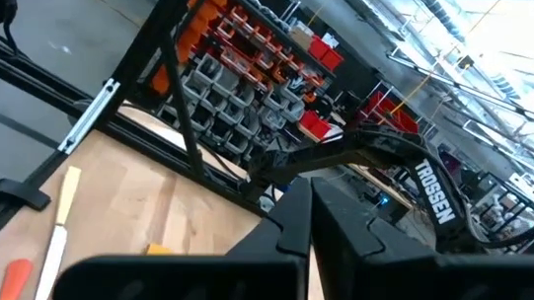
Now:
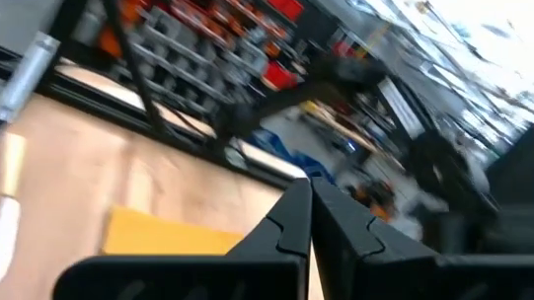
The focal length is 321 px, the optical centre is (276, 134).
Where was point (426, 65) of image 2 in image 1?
[468, 121]
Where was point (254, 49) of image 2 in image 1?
[291, 95]
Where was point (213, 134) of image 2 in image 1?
[247, 177]
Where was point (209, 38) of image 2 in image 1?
[251, 84]
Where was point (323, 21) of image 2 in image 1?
[361, 72]
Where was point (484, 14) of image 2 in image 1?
[530, 73]
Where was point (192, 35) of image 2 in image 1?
[235, 79]
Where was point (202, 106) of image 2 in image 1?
[237, 146]
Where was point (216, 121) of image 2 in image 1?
[253, 167]
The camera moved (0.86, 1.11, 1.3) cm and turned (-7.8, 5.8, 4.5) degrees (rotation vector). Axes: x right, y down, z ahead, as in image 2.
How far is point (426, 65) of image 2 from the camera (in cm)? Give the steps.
In image 1: (468, 121)
Lens distortion: small
Without the rotation = (468, 121) rotated by (7.8, -5.8, -4.5) degrees = (426, 65)
Disparity in x = 426 - 426 = 0 px, too small to triangulate
Depth ≈ 493.2 cm
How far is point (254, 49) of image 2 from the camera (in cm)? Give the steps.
In image 1: (291, 95)
Lens distortion: small
Without the rotation = (291, 95) rotated by (7.8, -5.8, -4.5) degrees = (253, 50)
Disparity in x = 253 - 254 = -1 px, too small to triangulate
Depth ≈ 223.0 cm
